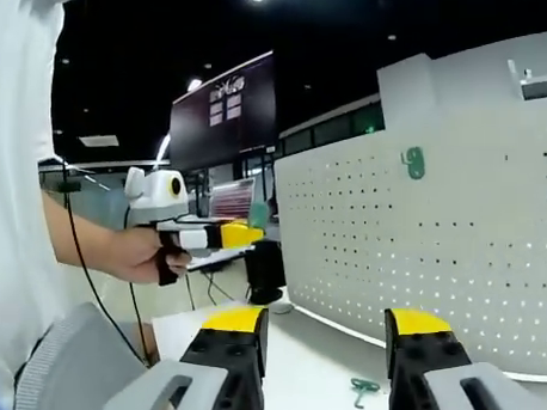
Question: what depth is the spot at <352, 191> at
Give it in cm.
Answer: approx. 40.8 cm

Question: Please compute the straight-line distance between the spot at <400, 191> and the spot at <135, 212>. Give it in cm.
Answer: approx. 36.3 cm

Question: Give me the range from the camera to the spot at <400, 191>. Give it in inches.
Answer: approx. 12.9 in

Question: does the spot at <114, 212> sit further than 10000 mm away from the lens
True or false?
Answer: false

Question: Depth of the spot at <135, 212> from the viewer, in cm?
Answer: approx. 29.4 cm

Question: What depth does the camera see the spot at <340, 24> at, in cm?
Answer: approx. 204.3 cm

